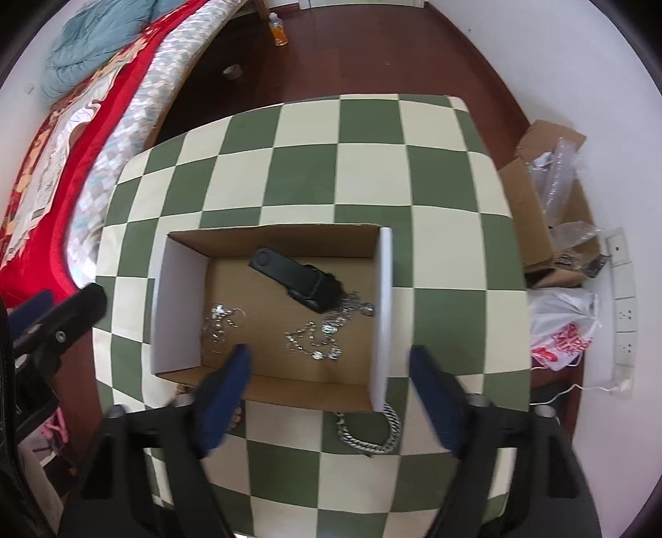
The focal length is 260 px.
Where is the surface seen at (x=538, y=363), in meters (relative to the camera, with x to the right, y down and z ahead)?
(0.632, 0.246, 0.545)

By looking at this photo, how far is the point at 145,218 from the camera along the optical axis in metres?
0.271

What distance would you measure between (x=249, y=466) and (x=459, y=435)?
23.5 cm

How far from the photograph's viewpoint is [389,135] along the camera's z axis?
0.247m

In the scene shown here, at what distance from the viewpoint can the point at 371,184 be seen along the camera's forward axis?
0.784ft

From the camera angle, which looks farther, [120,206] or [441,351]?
[120,206]

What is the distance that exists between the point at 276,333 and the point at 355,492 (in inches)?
7.15

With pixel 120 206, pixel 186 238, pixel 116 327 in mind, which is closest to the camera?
pixel 186 238

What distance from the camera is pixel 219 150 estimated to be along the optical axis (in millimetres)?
273

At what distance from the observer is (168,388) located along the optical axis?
8.97 inches

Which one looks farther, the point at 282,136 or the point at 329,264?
the point at 282,136

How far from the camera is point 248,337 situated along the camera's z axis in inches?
8.92

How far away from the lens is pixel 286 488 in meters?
0.196

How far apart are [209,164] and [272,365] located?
247mm

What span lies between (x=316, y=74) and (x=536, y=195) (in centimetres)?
97.3

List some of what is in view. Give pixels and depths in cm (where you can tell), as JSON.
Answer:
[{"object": "open cardboard box", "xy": [178, 298], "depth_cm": 19.7}, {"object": "thin silver necklace", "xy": [224, 321]}, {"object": "green-and-cream checked table", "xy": [315, 174], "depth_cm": 24.8}, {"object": "silver curb-chain bracelet", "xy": [372, 439]}]

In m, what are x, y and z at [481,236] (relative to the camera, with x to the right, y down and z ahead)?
(0.151, -0.045, 0.218)

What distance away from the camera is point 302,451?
20.2cm
